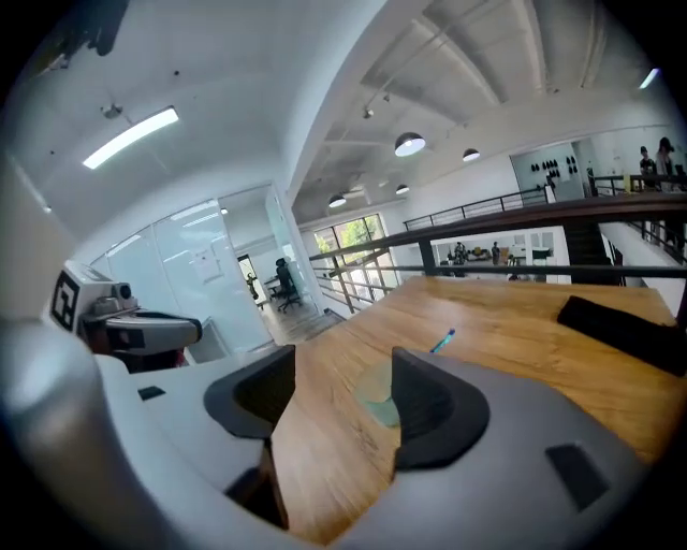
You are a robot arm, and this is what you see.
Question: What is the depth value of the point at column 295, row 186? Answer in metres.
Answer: 2.265 metres

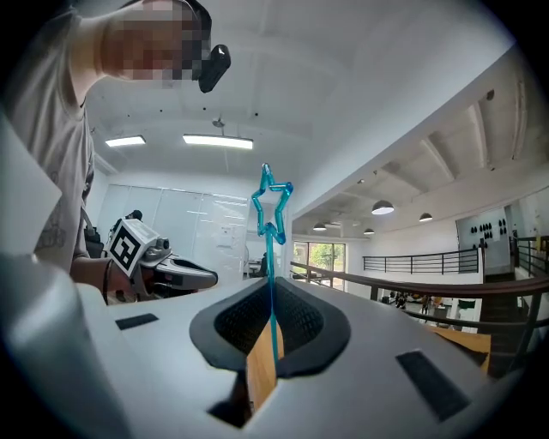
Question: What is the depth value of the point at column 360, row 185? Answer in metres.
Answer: 3.873 metres

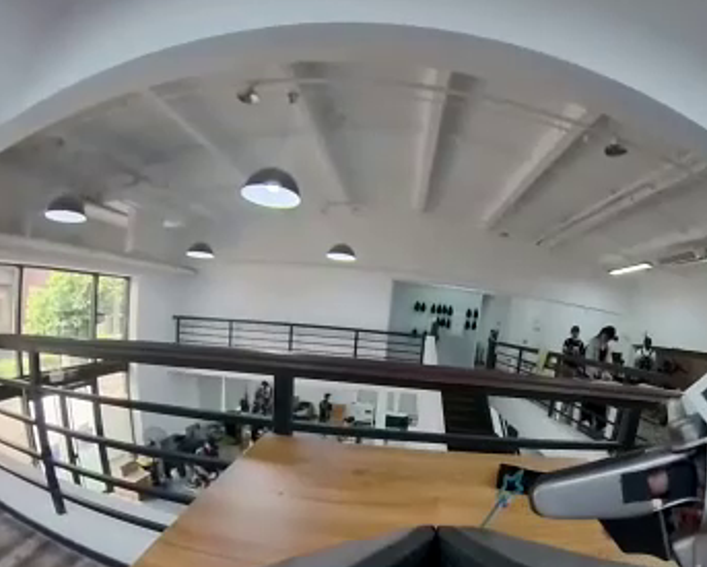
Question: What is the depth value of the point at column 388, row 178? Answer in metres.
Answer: 5.371 metres

